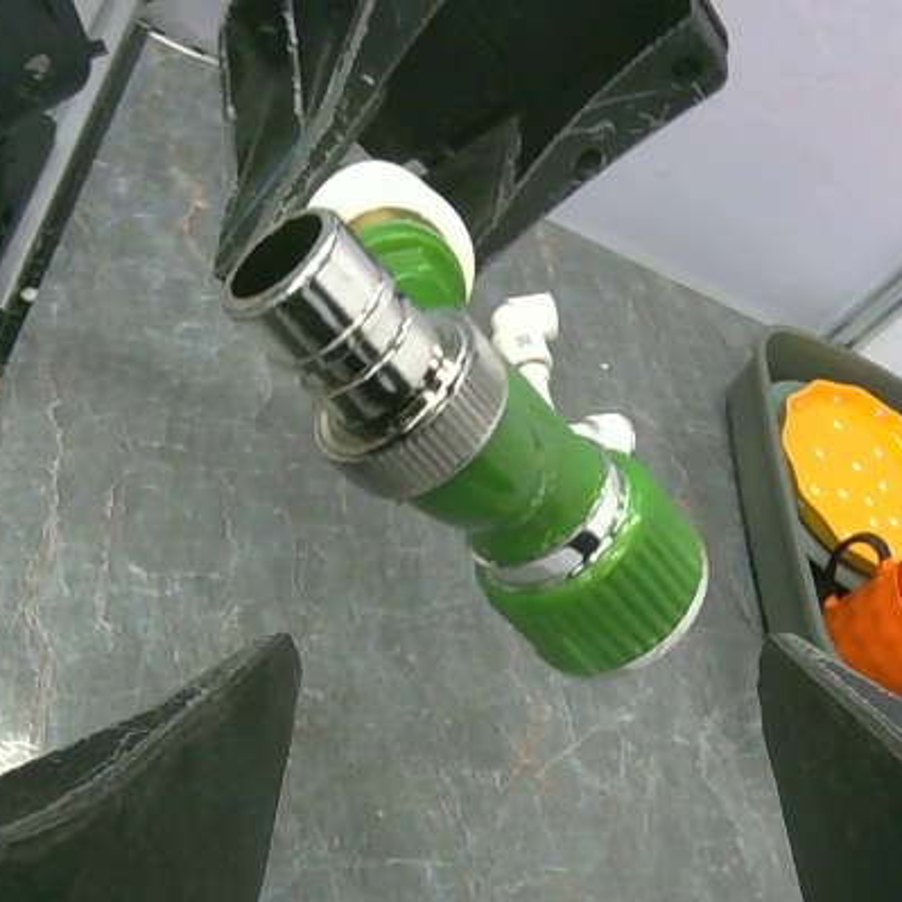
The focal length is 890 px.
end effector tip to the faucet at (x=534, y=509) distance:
34 mm
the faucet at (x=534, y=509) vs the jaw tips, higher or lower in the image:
higher
